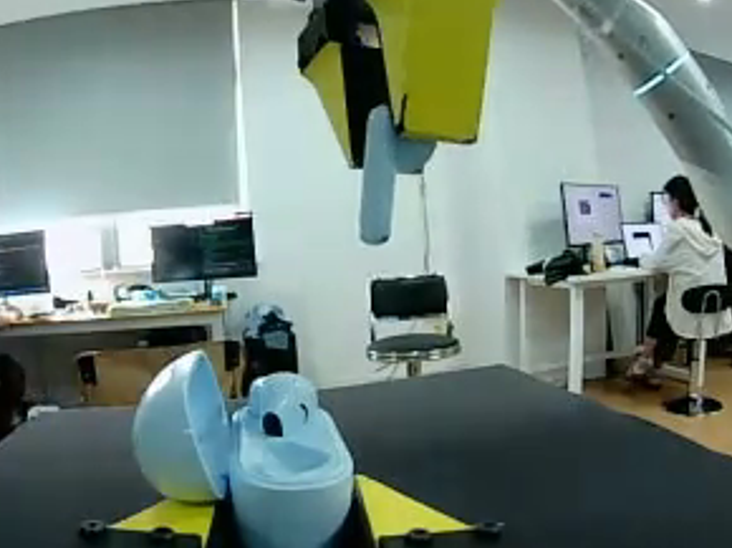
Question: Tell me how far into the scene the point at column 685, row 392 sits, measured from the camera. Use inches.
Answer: approximately 102 inches

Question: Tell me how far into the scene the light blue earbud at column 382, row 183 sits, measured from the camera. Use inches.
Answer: approximately 5 inches

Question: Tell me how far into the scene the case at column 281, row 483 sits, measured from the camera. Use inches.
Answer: approximately 4 inches

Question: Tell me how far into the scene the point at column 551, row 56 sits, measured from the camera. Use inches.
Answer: approximately 120 inches

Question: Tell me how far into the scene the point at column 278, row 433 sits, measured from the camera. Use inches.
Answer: approximately 4 inches

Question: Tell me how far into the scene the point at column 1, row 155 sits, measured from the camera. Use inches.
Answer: approximately 100 inches

